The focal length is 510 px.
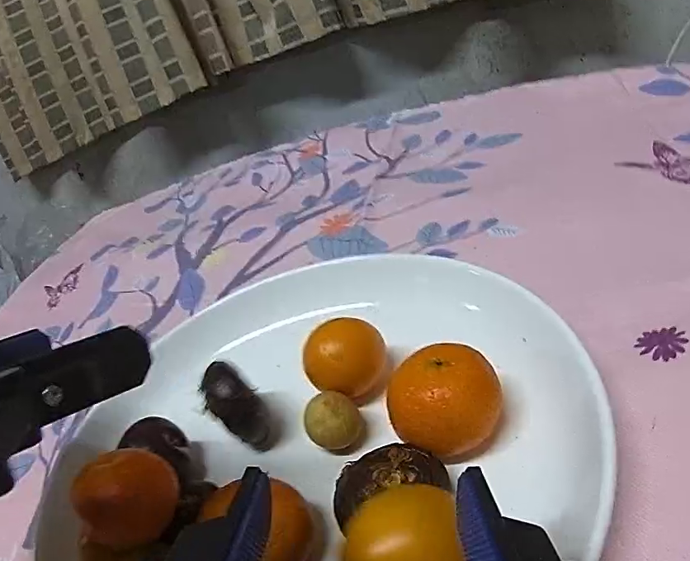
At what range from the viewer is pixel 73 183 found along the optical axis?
1.23 metres

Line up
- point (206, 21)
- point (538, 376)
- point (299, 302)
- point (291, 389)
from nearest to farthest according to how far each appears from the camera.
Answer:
point (538, 376), point (291, 389), point (299, 302), point (206, 21)

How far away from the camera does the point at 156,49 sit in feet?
2.71

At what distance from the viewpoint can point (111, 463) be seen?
0.16 meters

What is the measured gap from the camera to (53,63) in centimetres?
98.2

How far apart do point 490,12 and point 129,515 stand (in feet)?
3.25

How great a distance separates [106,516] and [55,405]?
6.4 cm

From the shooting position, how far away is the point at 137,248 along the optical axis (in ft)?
1.64

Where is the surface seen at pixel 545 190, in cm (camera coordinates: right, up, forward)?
(14.3, 6.8, 34.5)

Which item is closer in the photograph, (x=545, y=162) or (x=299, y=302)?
(x=299, y=302)

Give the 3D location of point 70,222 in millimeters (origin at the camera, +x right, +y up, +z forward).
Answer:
(-732, 175, 1221)

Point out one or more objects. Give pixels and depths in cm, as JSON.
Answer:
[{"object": "yellow-orange fruit", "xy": [404, 556], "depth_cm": 11.9}, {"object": "white plate", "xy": [578, 385], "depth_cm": 17.0}]

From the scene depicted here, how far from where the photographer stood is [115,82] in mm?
920

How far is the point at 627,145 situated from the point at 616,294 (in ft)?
0.65

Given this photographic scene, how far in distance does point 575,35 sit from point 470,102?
53.0cm

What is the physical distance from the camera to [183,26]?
83.2 cm

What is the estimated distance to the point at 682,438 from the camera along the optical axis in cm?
15.7

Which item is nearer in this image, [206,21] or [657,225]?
[657,225]
